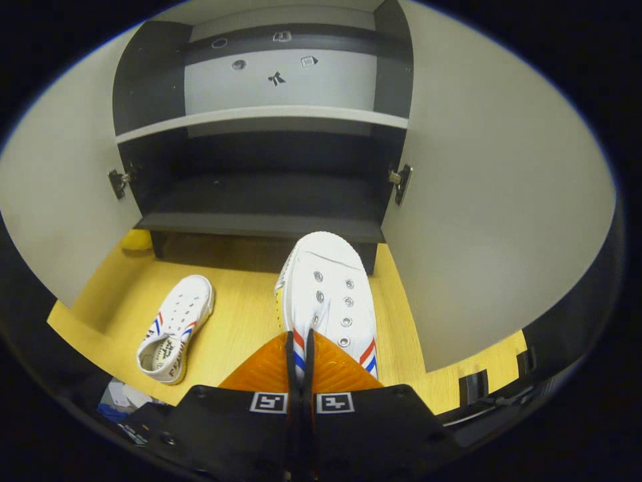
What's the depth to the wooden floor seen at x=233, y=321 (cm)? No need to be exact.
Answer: I'd say 30 centimetres.
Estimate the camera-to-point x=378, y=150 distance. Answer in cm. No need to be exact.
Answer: That's 37 centimetres.
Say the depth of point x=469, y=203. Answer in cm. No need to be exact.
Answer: Maybe 15 centimetres.
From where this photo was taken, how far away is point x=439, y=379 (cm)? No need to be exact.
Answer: Somewhere near 24 centimetres.
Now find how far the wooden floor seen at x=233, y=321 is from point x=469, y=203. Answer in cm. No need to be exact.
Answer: Somewhere around 36 centimetres.
